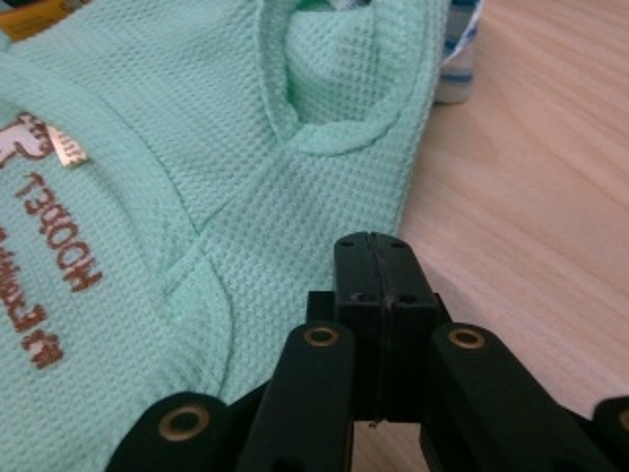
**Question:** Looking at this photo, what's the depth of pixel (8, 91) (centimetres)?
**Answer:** 14.7 cm

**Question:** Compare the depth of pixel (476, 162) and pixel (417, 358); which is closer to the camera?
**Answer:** pixel (417, 358)

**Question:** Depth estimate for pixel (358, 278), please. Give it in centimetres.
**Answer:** 8.1 cm

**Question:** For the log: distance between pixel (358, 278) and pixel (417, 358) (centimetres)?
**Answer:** 1.8 cm

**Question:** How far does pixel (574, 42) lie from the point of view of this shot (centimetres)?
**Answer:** 14.4 cm

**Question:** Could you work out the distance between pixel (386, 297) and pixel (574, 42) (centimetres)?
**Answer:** 13.0 cm

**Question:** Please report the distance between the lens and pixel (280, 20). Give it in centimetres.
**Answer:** 13.5 cm

